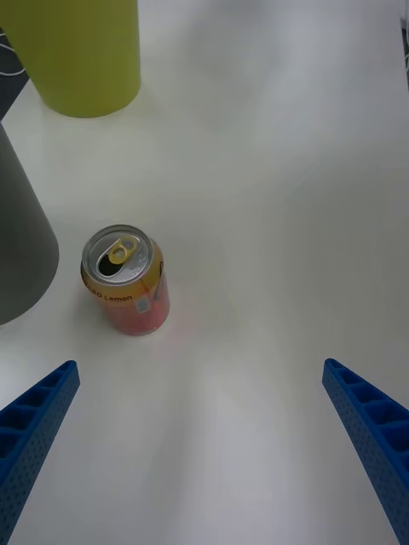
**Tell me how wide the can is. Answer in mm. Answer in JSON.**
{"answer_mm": 60}

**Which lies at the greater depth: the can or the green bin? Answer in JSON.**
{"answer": "green bin"}

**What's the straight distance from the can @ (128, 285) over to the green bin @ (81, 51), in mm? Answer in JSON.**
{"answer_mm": 333}

